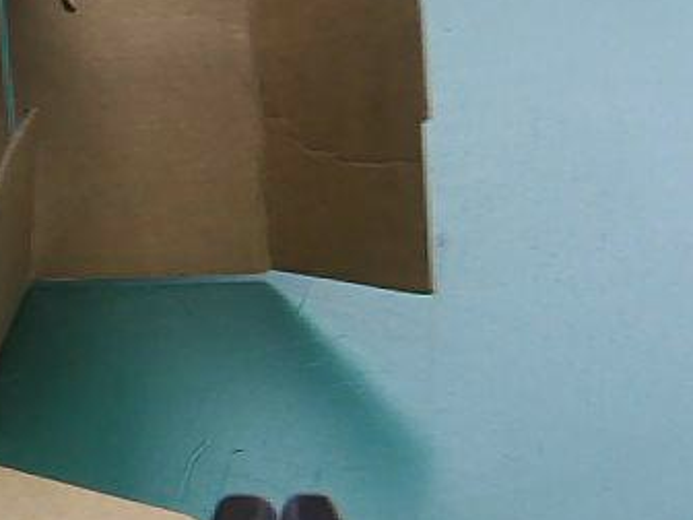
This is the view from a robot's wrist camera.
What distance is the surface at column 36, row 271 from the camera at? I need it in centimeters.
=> It's about 42.8 centimeters away.
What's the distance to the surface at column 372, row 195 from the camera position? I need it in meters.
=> 0.365 meters or so.
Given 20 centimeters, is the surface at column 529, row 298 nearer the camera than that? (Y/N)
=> N
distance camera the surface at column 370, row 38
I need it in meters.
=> About 0.344 meters from the camera.
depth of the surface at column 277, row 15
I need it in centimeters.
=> That's 38.5 centimeters.
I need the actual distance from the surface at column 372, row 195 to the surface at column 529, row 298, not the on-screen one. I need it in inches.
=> They're about 3.4 inches apart.
